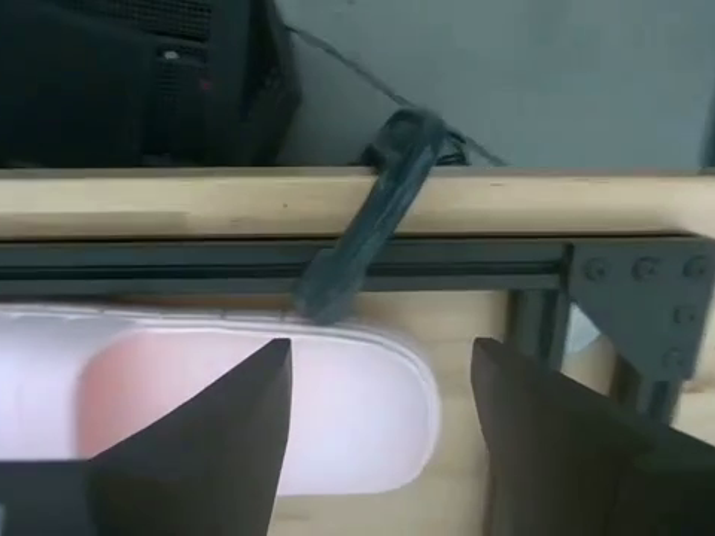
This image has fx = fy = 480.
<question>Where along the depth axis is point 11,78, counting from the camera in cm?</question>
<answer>51.4</answer>
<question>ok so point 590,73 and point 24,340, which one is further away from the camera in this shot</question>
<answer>point 590,73</answer>
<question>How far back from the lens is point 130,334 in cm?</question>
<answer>18.8</answer>
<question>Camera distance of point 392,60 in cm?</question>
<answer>86.9</answer>
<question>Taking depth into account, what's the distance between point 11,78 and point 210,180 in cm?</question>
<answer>47.8</answer>
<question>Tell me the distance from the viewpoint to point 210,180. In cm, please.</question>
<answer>20.0</answer>
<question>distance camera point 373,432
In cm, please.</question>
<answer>20.4</answer>
